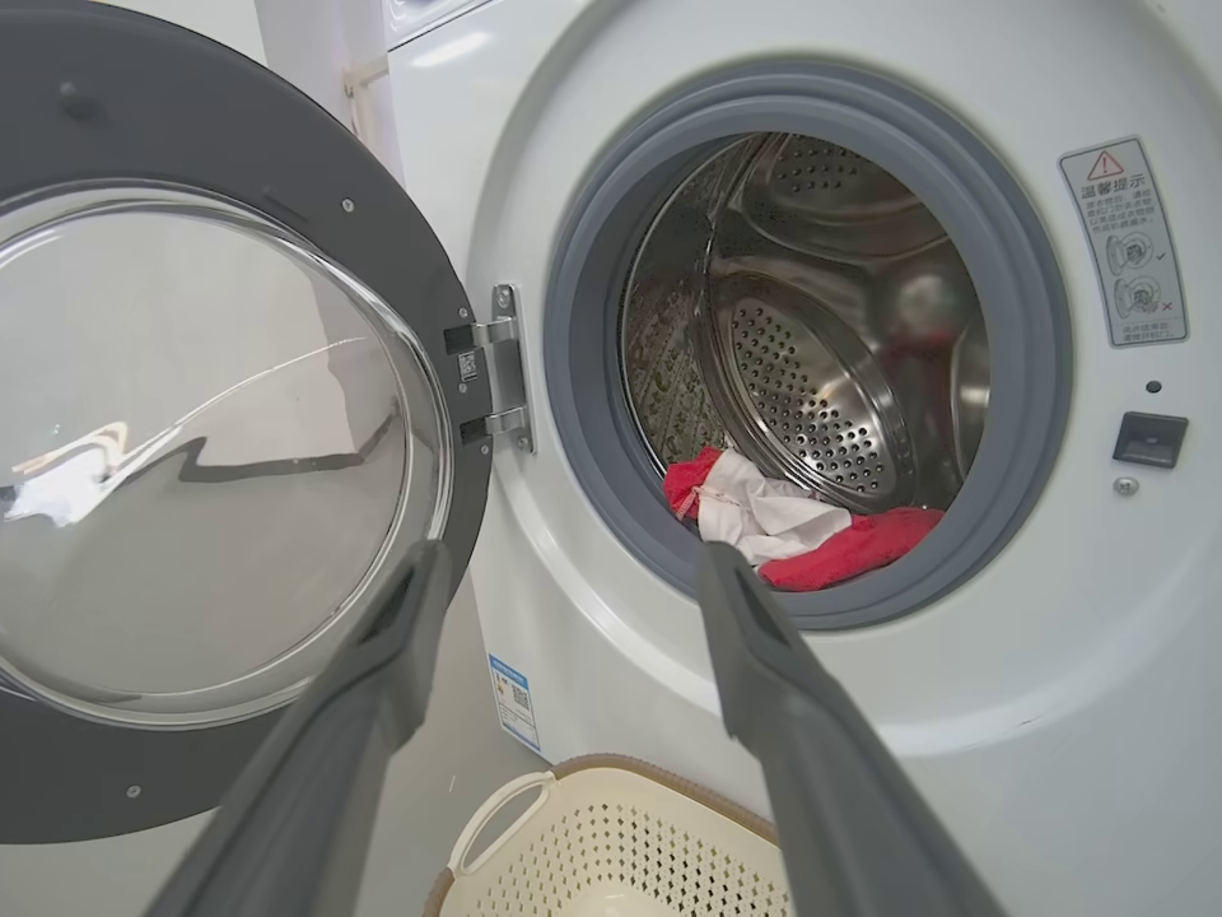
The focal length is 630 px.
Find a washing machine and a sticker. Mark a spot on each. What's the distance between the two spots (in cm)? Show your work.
Washing machine: pixel (913, 246), depth ≈ 57.1 cm
Sticker: pixel (1105, 170), depth ≈ 22.8 cm
Offset in the image plane ≈ 14.8 cm
Depth offset = 57.1 - 22.8 = 34.3 cm
Straight-line distance = √(offset in the image plane² + depth offset²) = √(14.8² + 34.3²) = 37.4 cm
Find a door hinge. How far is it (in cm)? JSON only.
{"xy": [483, 339], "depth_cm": 48.2}
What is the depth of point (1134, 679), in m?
0.259
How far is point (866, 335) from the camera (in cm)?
65.0
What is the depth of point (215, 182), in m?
0.356
